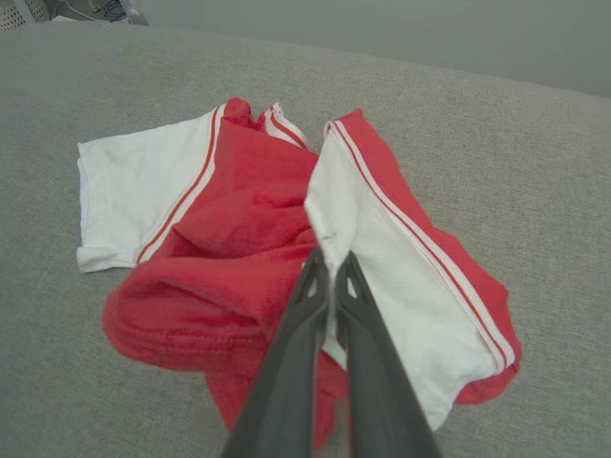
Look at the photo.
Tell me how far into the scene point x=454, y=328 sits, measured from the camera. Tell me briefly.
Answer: Point x=454, y=328 sits about 15.4 centimeters away.
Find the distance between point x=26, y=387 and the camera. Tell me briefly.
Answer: Depth: 20.2 centimeters.
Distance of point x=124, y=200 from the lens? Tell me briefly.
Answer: I'd say 24.9 centimeters.
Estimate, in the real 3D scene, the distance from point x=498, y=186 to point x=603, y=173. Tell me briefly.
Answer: My estimate is 9.3 centimeters.
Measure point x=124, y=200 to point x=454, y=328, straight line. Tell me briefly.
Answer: Straight line: 24.8 centimeters.
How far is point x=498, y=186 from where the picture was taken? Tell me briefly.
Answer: It's about 23.5 centimeters away.
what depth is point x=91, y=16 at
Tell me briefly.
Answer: Estimated at 117.7 centimeters.
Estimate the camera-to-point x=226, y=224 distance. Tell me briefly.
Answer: Depth: 15.0 centimeters.
